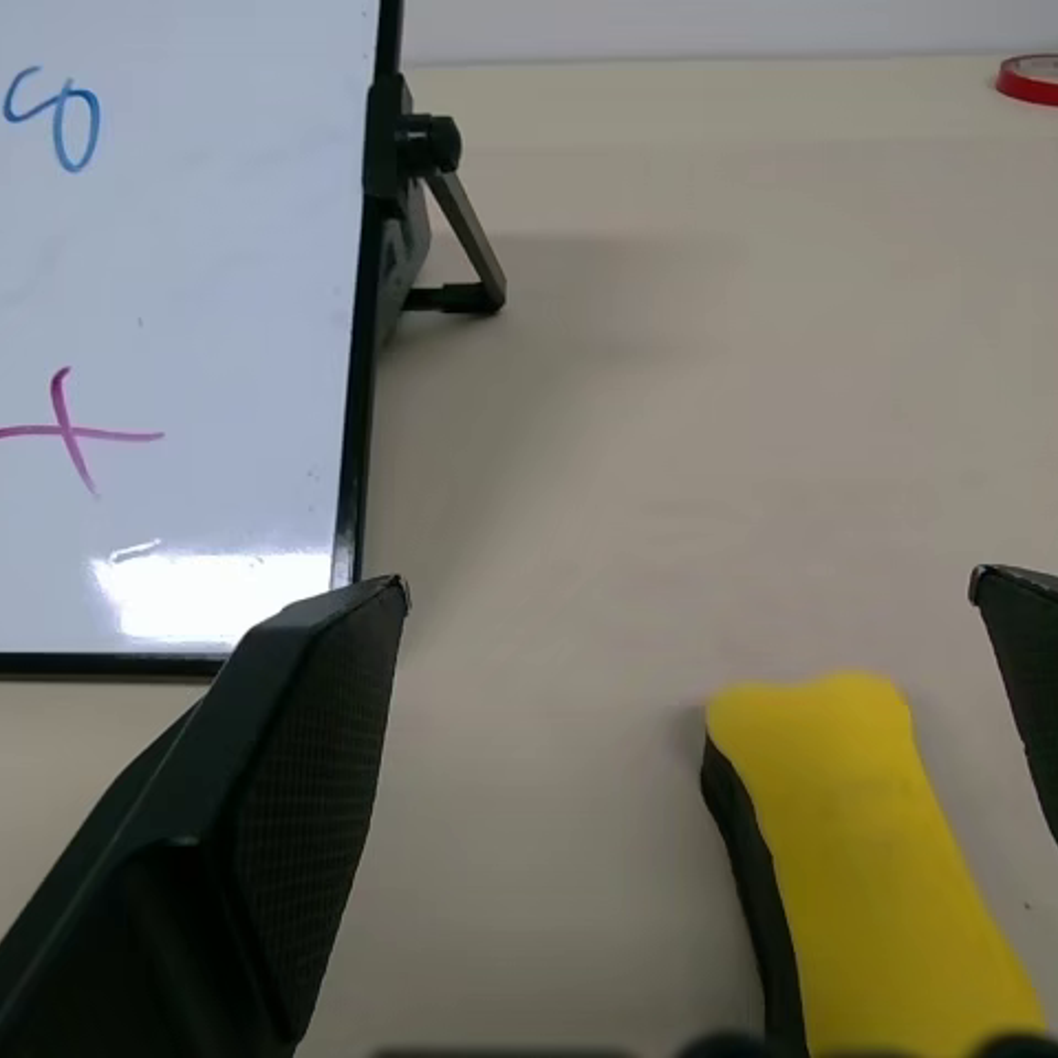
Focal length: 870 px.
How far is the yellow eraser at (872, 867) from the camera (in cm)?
15.3
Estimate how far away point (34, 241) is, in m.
0.215
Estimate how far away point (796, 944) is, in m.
0.138
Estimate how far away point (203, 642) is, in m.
0.191
